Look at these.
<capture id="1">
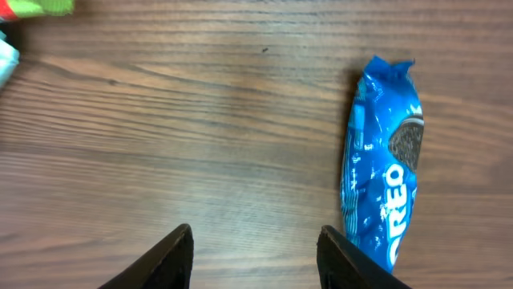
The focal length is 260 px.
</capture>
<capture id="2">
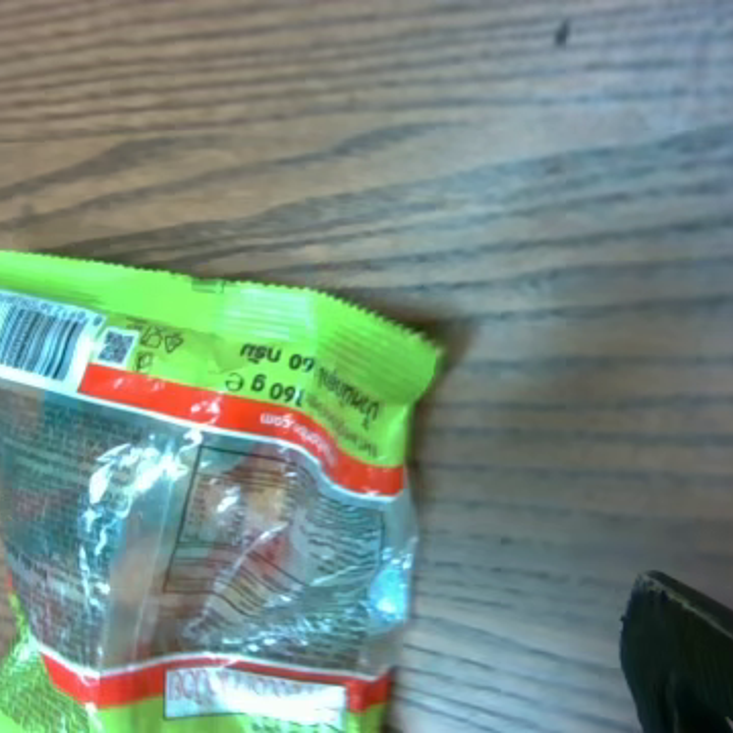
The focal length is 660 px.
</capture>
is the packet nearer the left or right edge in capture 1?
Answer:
right
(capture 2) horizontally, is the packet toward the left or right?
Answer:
left
